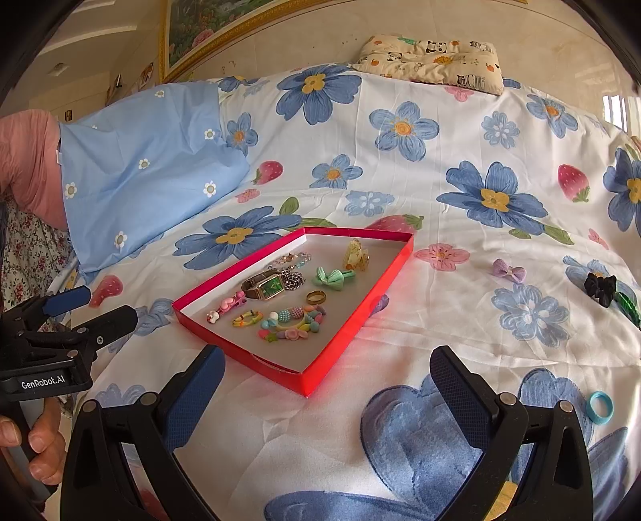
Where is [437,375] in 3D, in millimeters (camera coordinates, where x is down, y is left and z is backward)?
(45, -50, -96)

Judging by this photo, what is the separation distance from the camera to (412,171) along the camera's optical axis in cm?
56.3

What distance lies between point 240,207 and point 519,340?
2.188ft

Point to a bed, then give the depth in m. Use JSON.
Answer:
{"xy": [461, 321], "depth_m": 0.218}

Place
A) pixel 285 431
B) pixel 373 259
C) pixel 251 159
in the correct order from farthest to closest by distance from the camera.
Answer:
pixel 251 159 → pixel 373 259 → pixel 285 431

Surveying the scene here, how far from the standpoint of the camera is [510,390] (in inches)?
5.16

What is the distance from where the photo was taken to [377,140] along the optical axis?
0.56 meters

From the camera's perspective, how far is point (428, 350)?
188mm

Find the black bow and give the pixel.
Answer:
(600, 287)

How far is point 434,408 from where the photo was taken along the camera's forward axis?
13.6 centimetres

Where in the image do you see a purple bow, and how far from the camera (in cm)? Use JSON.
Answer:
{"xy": [509, 271], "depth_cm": 24.9}

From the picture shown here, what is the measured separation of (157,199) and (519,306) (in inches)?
31.99

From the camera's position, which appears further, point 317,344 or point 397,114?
point 397,114

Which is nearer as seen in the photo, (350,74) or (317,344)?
(317,344)

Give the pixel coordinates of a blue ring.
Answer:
(600, 408)

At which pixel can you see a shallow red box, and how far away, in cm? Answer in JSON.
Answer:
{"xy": [361, 309], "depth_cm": 21.4}

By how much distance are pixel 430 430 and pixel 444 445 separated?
0.048 ft

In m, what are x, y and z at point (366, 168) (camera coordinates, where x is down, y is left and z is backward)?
(-0.283, -0.110, -0.609)

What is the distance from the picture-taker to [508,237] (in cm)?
33.5

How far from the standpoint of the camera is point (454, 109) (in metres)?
0.47

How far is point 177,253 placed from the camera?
0.46m

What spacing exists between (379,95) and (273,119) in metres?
0.34
